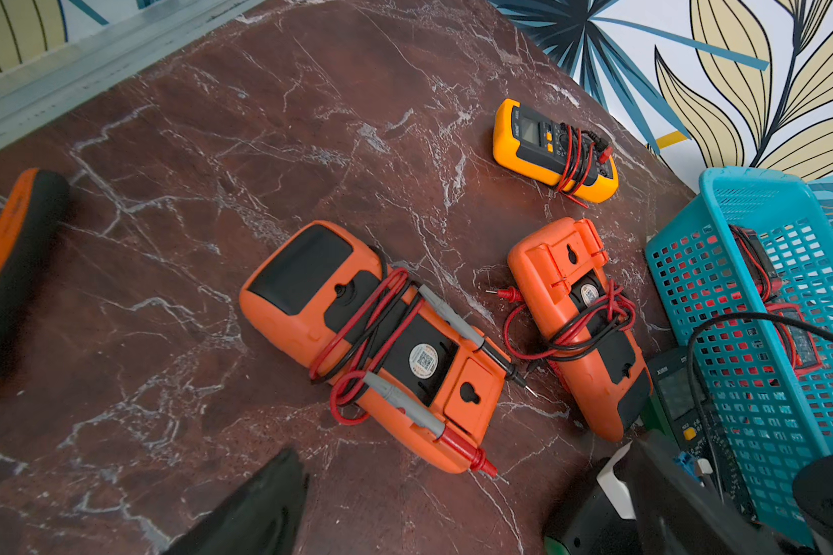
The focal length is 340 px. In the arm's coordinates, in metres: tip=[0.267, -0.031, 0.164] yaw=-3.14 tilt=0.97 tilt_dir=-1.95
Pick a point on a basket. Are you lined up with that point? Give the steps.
Basket: at (789, 419)
Where the gripper would land, going straight down: (354, 438)
Error right in the image ≈ 0.337 m
Error up in the image ≈ 0.010 m
Image right, in the arm's axes = (cos(yaw), sin(yaw)) = (cos(-3.14), sin(-3.14)) = (-1.000, -0.002)
Image up, in the arm's axes = (-sin(yaw), cos(yaw)) = (0.002, -1.000)
Move = error right × image right + error up × image up = 0.337 × (-1.000, -0.002) + 0.010 × (0.002, -1.000) = (-0.337, -0.011) m
New position = tip + move = (0.267, -0.031) + (-0.337, -0.011) = (-0.070, -0.042) m
Distance to move = √((-0.337)² + (-0.011)²) = 0.337 m
Lined up (within 0.02 m)? 0.337 ≥ 0.02, so no
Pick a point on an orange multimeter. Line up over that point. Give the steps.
Orange multimeter: at (557, 152)
Where the gripper would land, going straight down: (354, 438)
Error right in the image ≈ 0.156 m
Error up in the image ≈ 0.242 m
Image right, in the arm's axes = (cos(yaw), sin(yaw)) = (cos(-3.14), sin(-3.14)) = (-1.000, -0.002)
Image up, in the arm's axes = (-sin(yaw), cos(yaw)) = (0.002, -1.000)
Move = error right × image right + error up × image up = 0.156 × (-1.000, -0.002) + 0.242 × (0.002, -1.000) = (-0.156, -0.242) m
New position = tip + move = (0.267, -0.031) + (-0.156, -0.242) = (0.111, -0.273) m
Distance to move = √((-0.156)² + (-0.242)²) = 0.288 m
Already lined up (within 0.02 m)? 0.288 ≥ 0.02, so no
